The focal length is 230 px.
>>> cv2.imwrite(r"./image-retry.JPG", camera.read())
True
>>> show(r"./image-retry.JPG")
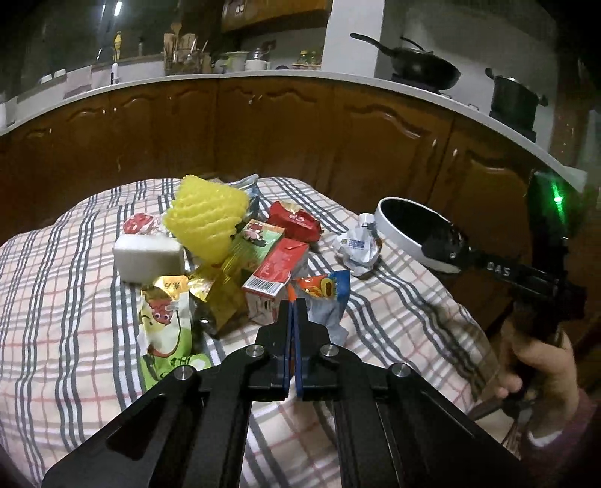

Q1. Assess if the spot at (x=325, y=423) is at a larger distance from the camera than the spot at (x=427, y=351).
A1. nope

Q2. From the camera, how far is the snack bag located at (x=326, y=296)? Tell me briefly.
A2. Depth: 6.2 inches.

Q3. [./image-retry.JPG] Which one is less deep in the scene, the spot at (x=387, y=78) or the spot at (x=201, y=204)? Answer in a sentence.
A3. That's the spot at (x=201, y=204).

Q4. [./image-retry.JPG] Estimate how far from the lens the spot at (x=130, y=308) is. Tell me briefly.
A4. Around 7.9 inches.

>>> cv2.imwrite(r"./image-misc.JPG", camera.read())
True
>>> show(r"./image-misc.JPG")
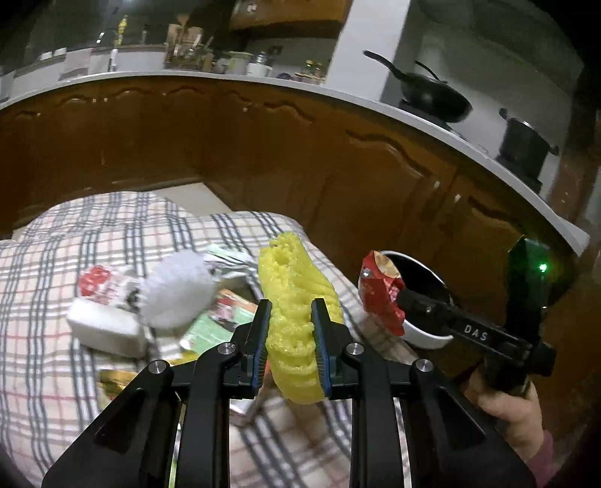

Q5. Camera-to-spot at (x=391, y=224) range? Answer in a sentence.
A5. It's about 26.6 inches away.

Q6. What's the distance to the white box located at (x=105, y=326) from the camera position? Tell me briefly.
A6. 5.7 inches.

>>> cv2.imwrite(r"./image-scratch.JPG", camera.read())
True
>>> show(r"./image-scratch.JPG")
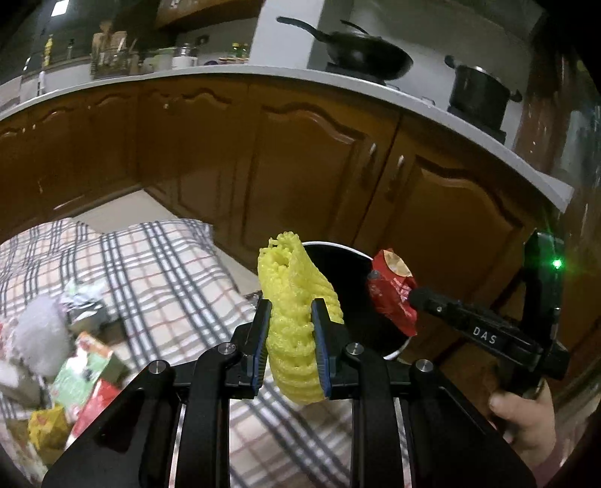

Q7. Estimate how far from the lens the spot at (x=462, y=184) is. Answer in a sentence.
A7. It's about 15.7 inches away.

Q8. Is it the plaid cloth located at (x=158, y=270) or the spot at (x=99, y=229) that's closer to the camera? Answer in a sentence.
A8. Pretty sure it's the plaid cloth located at (x=158, y=270).

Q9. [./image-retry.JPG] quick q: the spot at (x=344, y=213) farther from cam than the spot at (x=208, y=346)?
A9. yep

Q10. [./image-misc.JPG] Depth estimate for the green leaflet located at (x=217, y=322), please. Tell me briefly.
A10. About 8.3 inches.

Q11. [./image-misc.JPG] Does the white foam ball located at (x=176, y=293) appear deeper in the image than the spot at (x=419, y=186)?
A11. nope

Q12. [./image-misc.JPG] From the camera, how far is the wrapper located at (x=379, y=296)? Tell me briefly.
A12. 8.0 inches or so.

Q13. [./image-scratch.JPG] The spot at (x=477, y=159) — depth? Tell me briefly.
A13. Depth: 13.8 inches.

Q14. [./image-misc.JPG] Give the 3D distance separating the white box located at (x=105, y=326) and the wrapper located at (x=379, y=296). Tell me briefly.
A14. Close to 9.9 inches.

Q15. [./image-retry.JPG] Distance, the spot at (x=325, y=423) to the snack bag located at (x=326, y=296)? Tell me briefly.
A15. Just about 4.1 inches.

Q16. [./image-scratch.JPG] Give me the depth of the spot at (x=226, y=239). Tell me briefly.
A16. Close to 37.9 inches.

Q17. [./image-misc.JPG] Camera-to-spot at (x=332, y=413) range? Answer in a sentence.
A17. That's 7.1 inches.

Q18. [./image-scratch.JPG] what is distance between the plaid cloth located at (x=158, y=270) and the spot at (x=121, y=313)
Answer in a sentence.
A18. That's roughly 3.1 inches.

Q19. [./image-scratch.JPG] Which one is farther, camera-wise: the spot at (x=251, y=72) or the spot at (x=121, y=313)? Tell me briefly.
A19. Farther: the spot at (x=251, y=72)

